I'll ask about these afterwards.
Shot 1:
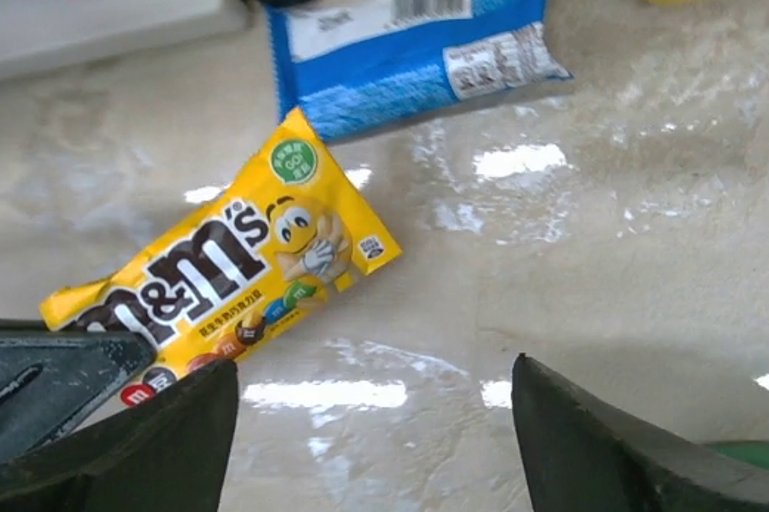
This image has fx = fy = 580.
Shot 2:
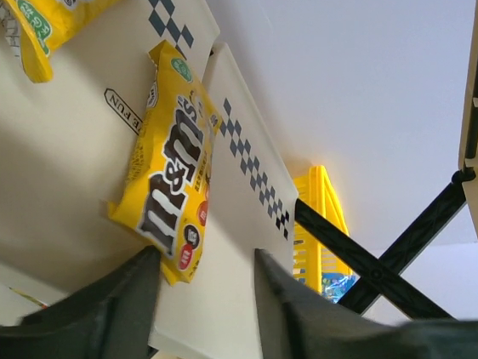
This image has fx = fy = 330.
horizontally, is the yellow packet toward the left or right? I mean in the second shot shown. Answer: Left.
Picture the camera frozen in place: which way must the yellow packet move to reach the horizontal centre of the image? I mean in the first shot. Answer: Right.
